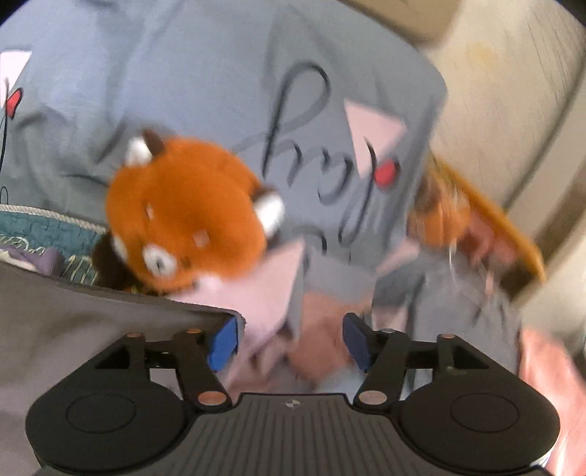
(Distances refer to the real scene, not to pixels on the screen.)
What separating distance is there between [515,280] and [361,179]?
1.542 feet

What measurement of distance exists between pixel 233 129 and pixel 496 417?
348 millimetres

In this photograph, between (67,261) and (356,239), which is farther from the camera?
(356,239)

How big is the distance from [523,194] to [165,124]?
2.962 ft

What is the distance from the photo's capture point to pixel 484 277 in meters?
0.40

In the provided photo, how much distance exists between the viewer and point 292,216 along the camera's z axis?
1.240 ft

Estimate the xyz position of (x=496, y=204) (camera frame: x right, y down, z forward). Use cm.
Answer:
(63.7, -15.9, 67.5)

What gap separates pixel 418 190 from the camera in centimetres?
37.5

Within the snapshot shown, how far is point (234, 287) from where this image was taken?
224 mm

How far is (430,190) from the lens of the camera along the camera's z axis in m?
0.36

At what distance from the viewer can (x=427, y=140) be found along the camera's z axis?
14.04 inches

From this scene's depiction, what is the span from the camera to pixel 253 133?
314 millimetres

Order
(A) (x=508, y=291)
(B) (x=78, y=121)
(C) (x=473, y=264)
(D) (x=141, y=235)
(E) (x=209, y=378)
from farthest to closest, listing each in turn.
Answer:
(A) (x=508, y=291) → (C) (x=473, y=264) → (B) (x=78, y=121) → (D) (x=141, y=235) → (E) (x=209, y=378)

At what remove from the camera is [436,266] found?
36.0 cm

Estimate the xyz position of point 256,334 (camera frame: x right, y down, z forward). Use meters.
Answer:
(-0.034, 0.074, 0.242)

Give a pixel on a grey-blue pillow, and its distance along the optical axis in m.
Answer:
[219, 73], 0.264 m

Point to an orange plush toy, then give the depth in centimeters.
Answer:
(183, 216), 17.5 centimeters

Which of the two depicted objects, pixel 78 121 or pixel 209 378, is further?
pixel 78 121

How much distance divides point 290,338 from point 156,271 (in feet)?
0.48
